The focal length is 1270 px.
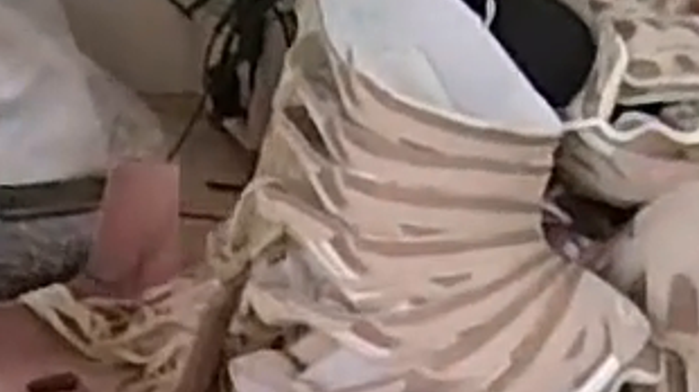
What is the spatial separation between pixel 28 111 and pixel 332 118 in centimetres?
68.4

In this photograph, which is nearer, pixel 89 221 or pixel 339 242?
pixel 339 242

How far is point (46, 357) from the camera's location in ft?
3.981

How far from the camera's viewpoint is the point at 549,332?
81.4 cm

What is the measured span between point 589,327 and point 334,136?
0.715ft

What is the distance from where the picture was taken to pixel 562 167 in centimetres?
95.9

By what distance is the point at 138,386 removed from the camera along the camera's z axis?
1.167m

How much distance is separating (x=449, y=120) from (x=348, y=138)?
0.234 ft

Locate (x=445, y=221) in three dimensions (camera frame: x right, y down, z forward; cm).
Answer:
(6.4, 1.7, 84.2)

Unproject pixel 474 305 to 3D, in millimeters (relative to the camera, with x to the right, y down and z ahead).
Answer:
(82, 72, 839)

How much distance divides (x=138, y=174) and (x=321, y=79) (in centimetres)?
37.0

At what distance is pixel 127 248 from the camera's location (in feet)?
4.062

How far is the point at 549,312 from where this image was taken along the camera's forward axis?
824mm

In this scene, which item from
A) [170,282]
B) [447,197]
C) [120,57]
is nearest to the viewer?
[447,197]

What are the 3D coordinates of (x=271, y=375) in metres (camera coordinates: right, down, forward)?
(-0.063, 0.144, 1.021)

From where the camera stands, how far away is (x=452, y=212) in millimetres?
842

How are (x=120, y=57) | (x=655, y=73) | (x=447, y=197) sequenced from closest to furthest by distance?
(x=447, y=197)
(x=655, y=73)
(x=120, y=57)

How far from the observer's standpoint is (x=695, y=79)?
94.3cm

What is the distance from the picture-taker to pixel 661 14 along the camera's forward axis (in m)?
0.999

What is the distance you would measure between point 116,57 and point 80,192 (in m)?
0.301

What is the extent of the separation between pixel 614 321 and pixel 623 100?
195 mm

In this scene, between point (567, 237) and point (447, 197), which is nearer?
point (447, 197)
